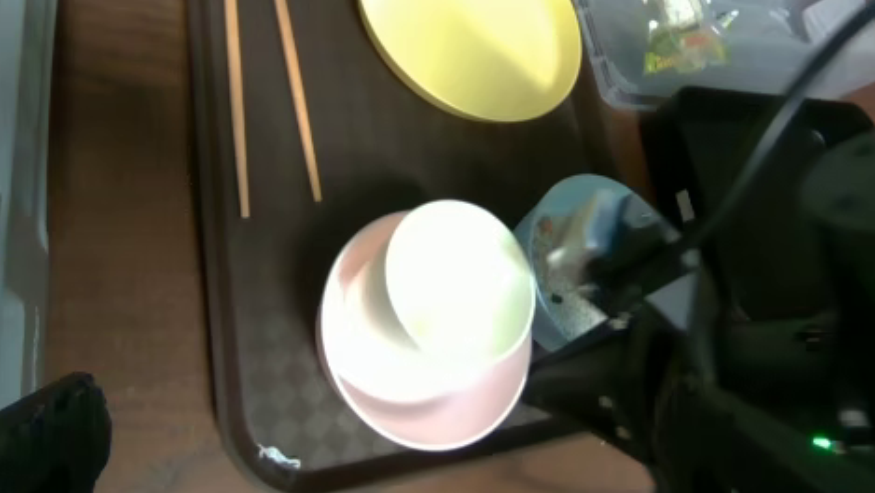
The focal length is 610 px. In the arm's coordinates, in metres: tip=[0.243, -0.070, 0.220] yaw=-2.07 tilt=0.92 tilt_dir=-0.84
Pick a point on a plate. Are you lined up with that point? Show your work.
Plate: pixel (467, 4)
Spot straight below the gripper: (181, 430)
Offset right in the image ≈ 0.164 m
Offset up in the image ≈ 0.299 m
Image right, in the arm's axes = (cos(yaw), sin(yaw)) = (cos(-2.07), sin(-2.07)) = (-0.479, -0.878)
Image up, in the arm's axes = (-sin(yaw), cos(yaw)) = (0.878, -0.479)
Move = offset right · image right + offset up · image up = 0.164 · (-0.479, -0.878) + 0.299 · (0.878, -0.479) = (0.184, -0.287) m
New position = tip + move = (0.243, -0.070) + (0.184, -0.287) = (0.427, -0.357) m
Distance to move = √(0.184² + (-0.287)²) = 0.341 m
Lined up (within 0.02 m)? 0.341 ≥ 0.02, so no
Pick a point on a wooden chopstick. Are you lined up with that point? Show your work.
Wooden chopstick: pixel (295, 94)
Spot straight below the gripper: (181, 430)
Offset right in the image ≈ 0.041 m
Offset up in the image ≈ 0.192 m
Image right, in the arm's axes = (cos(yaw), sin(yaw)) = (cos(-2.07), sin(-2.07)) = (-0.479, -0.878)
Image up, in the arm's axes = (-sin(yaw), cos(yaw)) = (0.878, -0.479)
Move = offset right · image right + offset up · image up = 0.041 · (-0.479, -0.878) + 0.192 · (0.878, -0.479) = (0.149, -0.128) m
New position = tip + move = (0.243, -0.070) + (0.149, -0.128) = (0.392, -0.198) m
Distance to move = √(0.149² + (-0.128)²) = 0.196 m
Lined up (within 0.02 m)? 0.196 ≥ 0.02, so no
